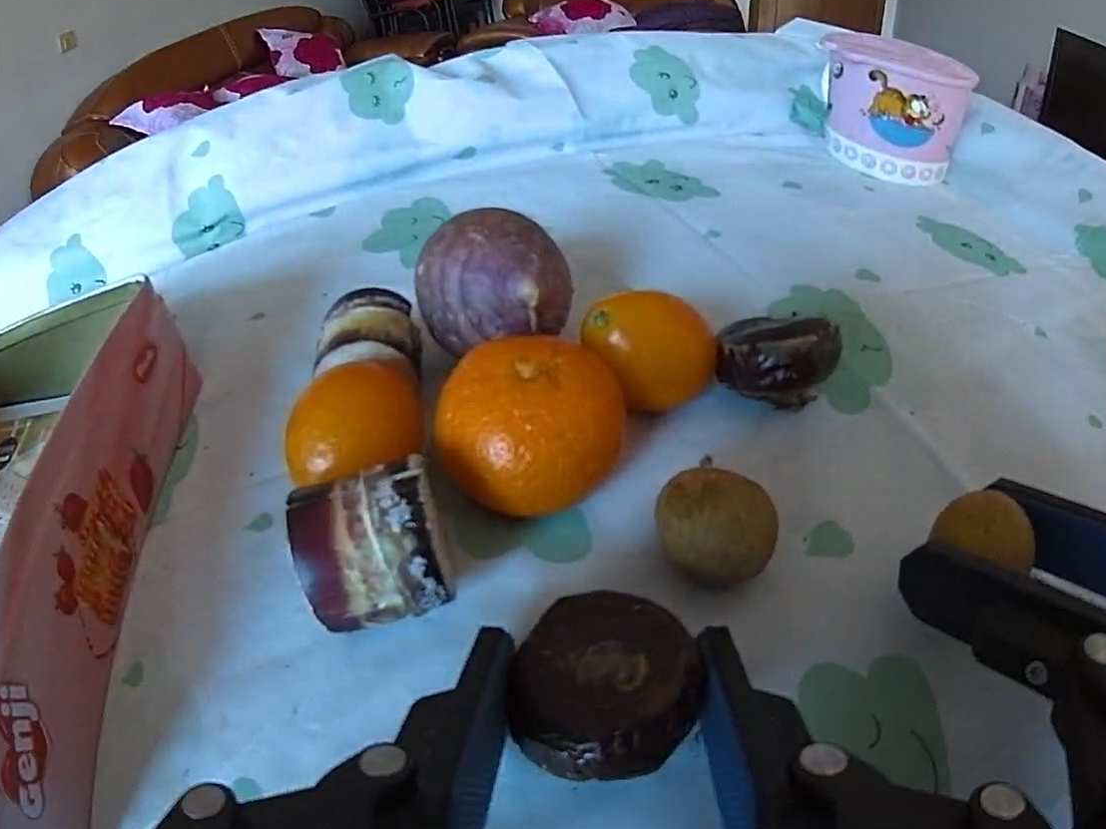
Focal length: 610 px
In this photo, of the tan longan and the purple round fruit at x=491, y=280, the more distant one is the purple round fruit.
In this photo, of the dark brown round fruit at x=605, y=677 and the dark wrinkled fruit at x=778, y=361, the more distant one is the dark wrinkled fruit.
Side to side, the width of the tan longan is about three centimetres.
